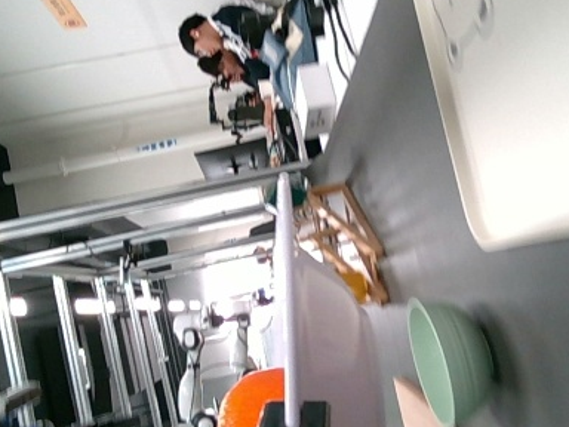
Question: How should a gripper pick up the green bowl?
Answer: Gently pinch its rim

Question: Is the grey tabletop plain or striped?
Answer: Plain

Question: Tell me the distance from the camera to the spot seen at x=245, y=409.
Answer: 0.210 m

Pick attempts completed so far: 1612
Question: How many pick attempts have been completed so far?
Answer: So far, 1612 pick attempts have been completed.

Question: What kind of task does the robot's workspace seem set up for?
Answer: Tabletop object handling

